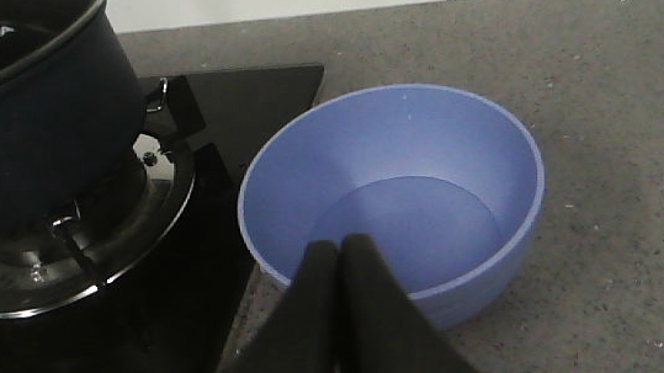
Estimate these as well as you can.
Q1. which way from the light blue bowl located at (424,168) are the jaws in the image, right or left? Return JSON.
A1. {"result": "left"}

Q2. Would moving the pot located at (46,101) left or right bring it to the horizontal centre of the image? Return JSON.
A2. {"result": "right"}

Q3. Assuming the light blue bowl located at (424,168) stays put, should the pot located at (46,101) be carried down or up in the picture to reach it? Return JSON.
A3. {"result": "down"}

